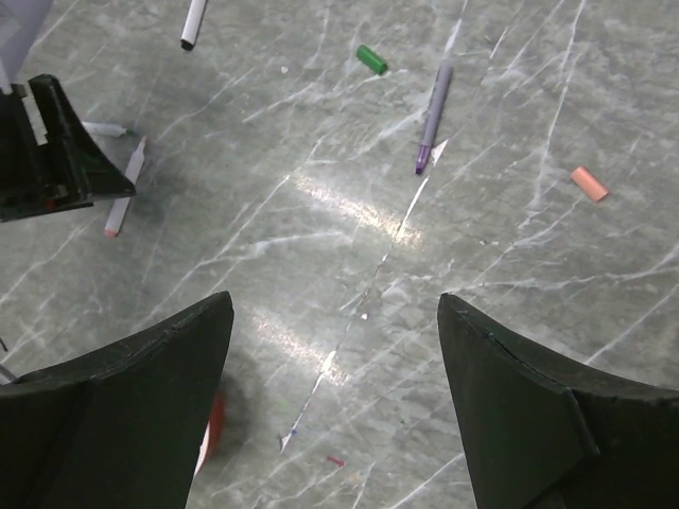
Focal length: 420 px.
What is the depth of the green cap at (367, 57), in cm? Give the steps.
True size ≈ 3.6 cm
Edge pixels: (356, 48), (386, 71)
Size in the image = √((386 − 356)² + (71 − 48)²) = 38 px
Depth = focal length × true size / size in the image = 420 × 3.6 / 38 = 39.8 cm
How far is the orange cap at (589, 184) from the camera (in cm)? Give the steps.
True size ≈ 3.2 cm
Edge pixels: (574, 169), (603, 198)
Size in the image = √((603 − 574)² + (198 − 169)²) = 41 px
Depth = focal length × true size / size in the image = 420 × 3.2 / 41 = 32.8 cm
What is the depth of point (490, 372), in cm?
9.3
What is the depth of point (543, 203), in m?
0.35
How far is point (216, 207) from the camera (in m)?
0.42
